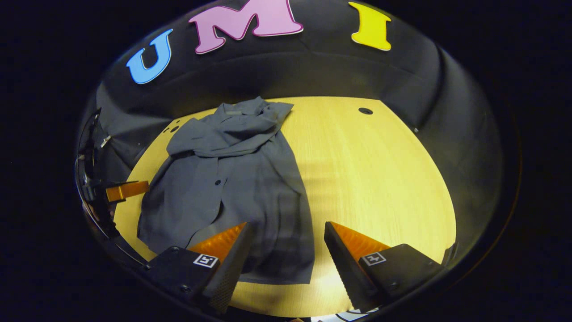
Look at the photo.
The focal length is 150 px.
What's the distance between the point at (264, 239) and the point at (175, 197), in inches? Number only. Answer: 9.7
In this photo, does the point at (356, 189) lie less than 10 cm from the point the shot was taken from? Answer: No
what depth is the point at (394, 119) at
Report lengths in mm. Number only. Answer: 403
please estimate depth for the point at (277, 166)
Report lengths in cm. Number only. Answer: 28.8
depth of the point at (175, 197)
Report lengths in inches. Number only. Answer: 10.2
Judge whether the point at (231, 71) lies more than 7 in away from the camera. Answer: Yes
